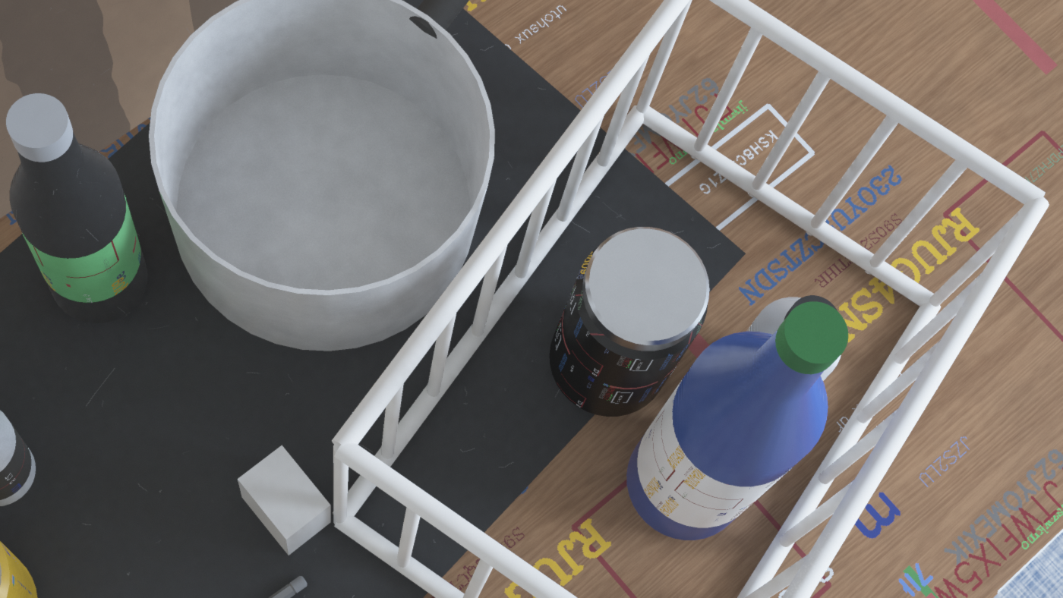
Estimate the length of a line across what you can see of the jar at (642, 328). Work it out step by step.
True size ≈ 7.3 cm
Opposite edges: (570, 293), (686, 350)
Apparent size = sqrt((686 - 570)^2 + (350 - 293)^2) = 129 px
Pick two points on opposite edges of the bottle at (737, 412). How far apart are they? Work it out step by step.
True size ≈ 7.3 cm
Opposite edges: (693, 364), (789, 469)
Apparent size = sqrt((789 - 693)^2 + (469 - 364)^2) = 142 px
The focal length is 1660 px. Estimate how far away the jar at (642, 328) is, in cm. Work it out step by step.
Distance = focal length * true size / apparent size = 1660 * 7.3 / 129 = 93.9 cm
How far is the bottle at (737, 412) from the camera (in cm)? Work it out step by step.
Distance = focal length * true size / apparent size = 1660 * 7.3 / 142 = 85.3 cm
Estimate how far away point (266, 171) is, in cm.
107.6
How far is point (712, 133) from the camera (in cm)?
108.2
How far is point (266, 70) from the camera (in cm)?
107.9
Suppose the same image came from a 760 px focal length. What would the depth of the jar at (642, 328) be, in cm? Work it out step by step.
Distance = focal length * true size / apparent size = 760 * 7.3 / 129 = 43.0 cm
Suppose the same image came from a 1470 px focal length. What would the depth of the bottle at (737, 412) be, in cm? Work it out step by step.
Distance = focal length * true size / apparent size = 1470 * 7.3 / 142 = 75.6 cm
